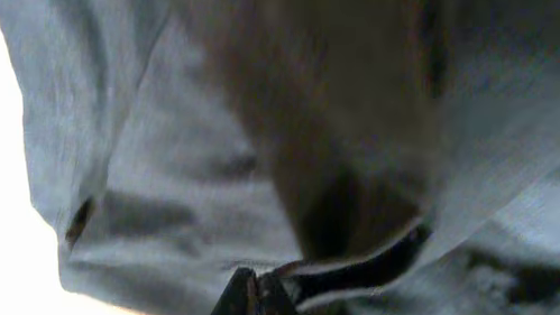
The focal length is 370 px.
> At what distance from the camera does the surface at (47, 48) appear? Measure in m. Number only.
0.125
> As seen in the photo, which lies farther from the camera: the surface at (35, 64) or the surface at (170, 35)?
surface at (35, 64)
> Between the surface at (170, 35) and the surface at (35, 64), what's the distance? Measure in m. Number only.
0.064
> Is the surface at (63, 119) less than 0.2 m away from where the picture was taken? Write 1 for yes and 0 for no.
1
> I'm checking: the surface at (119, 156) further than 0.06 m from the camera? Write 1 for yes and 0 for no.
1
> From this vantage point, how far off is the surface at (116, 87)? Measure in m. Number only.
0.126
